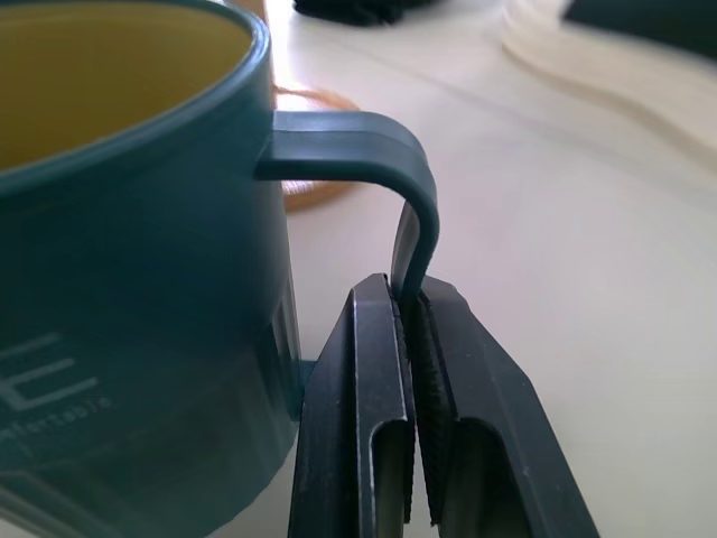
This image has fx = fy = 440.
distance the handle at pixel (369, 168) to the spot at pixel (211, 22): 4.5 centimetres
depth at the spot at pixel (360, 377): 6.2 centimetres
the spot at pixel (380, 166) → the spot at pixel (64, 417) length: 5.8 centimetres
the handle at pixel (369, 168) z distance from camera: 6.4 centimetres
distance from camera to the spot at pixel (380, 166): 6.4 centimetres
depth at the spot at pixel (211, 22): 8.0 centimetres
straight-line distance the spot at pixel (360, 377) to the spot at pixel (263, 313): 2.3 centimetres
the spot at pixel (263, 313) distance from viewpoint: 7.7 centimetres
